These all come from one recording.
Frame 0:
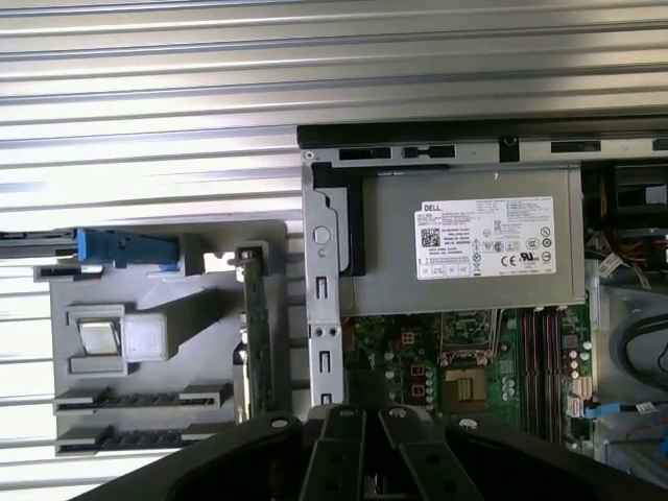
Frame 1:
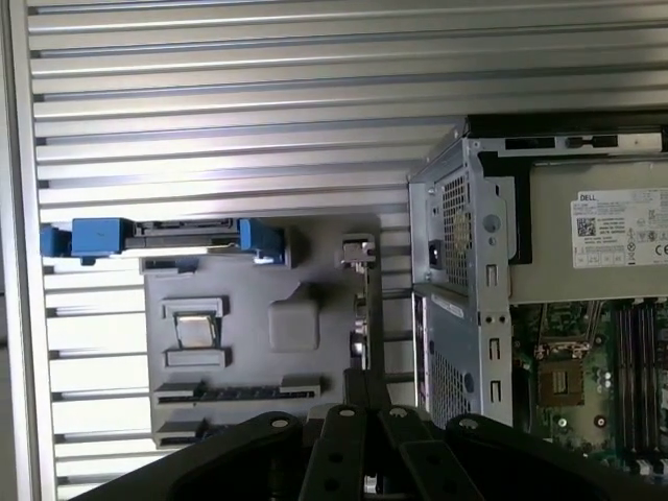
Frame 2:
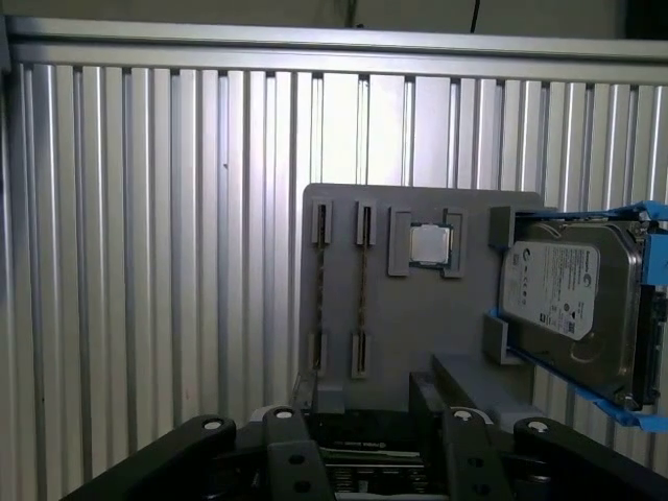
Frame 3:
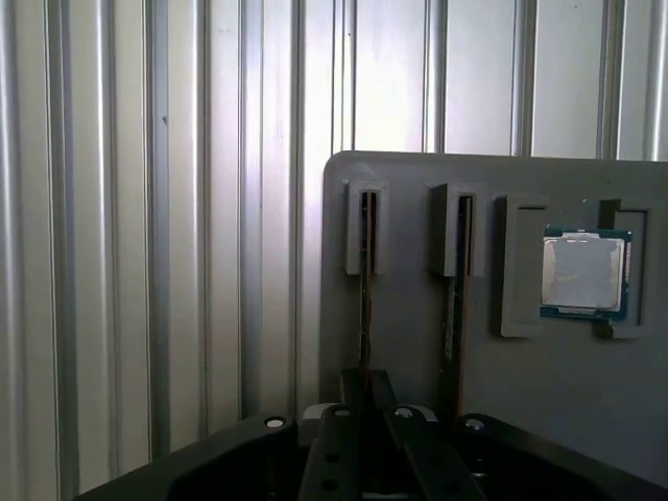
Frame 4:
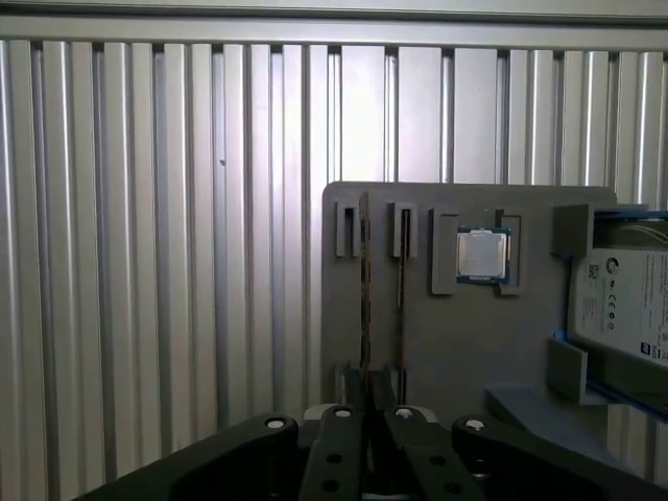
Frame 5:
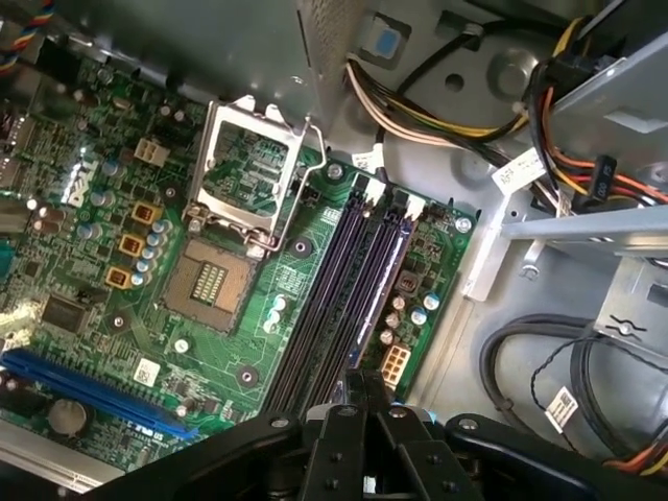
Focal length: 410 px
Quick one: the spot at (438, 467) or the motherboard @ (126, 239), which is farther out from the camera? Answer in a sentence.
Given the motherboard @ (126, 239) and the spot at (438, 467), the farther one from the lens is the motherboard @ (126, 239).
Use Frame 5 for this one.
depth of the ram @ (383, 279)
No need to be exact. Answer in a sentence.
Relative to the camera, the ram @ (383, 279) sits at a depth of 195 mm.
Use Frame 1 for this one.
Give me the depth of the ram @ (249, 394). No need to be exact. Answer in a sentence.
The ram @ (249, 394) lies at roughly 360 mm from the camera.
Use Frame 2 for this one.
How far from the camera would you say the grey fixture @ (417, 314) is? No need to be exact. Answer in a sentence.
From where the picture was taken, the grey fixture @ (417, 314) is about 356 mm away.
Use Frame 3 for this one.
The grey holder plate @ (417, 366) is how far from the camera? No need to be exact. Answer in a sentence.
The z-distance from the camera to the grey holder plate @ (417, 366) is 175 mm.
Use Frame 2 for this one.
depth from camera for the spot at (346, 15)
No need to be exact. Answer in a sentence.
The camera sees the spot at (346, 15) at a depth of 351 mm.
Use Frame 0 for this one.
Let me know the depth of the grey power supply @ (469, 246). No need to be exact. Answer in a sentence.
Measured from the camera, the grey power supply @ (469, 246) is 227 mm away.
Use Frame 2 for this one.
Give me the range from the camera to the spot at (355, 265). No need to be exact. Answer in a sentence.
The distance from the camera to the spot at (355, 265) is 350 mm.
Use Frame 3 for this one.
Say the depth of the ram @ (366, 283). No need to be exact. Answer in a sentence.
The scene depth at the ram @ (366, 283) is 165 mm.
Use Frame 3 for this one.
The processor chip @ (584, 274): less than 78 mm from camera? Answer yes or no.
no
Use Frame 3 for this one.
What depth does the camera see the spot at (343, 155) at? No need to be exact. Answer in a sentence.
The range from the camera to the spot at (343, 155) is 171 mm.
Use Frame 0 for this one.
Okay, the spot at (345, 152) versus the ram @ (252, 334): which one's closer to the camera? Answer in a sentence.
From the camera's viewpoint, the closer of the spot at (345, 152) and the ram @ (252, 334) is the spot at (345, 152).
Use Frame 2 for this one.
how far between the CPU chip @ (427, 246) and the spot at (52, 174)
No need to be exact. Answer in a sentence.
The distance of the CPU chip @ (427, 246) from the spot at (52, 174) is about 321 mm.
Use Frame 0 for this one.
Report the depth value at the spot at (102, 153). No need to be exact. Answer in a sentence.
The spot at (102, 153) appears at a camera distance of 379 mm.
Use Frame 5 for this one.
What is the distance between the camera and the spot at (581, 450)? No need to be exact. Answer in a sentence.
The spot at (581, 450) has a depth from the camera of 223 mm.
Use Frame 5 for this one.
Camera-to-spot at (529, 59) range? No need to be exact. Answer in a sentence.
Seen from the camera, the spot at (529, 59) lies at a depth of 221 mm.
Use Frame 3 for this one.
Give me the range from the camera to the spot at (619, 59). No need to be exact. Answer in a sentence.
The distance from the camera to the spot at (619, 59) is 180 mm.
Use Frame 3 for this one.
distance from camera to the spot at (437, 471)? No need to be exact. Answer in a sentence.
From where the picture was taken, the spot at (437, 471) is about 83 mm away.
